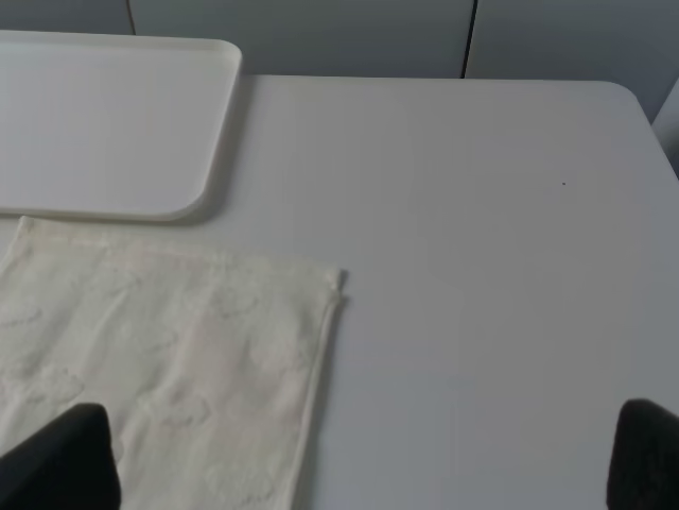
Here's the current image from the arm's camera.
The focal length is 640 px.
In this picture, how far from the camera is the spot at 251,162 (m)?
About 0.538 m from the camera.
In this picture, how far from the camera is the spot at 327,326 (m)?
About 0.434 m from the camera.
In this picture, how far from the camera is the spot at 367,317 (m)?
About 0.442 m from the camera.
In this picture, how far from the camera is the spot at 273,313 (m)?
About 0.438 m from the camera.
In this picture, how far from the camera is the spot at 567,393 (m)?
About 0.412 m from the camera.
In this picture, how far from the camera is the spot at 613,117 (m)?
About 0.594 m from the camera.
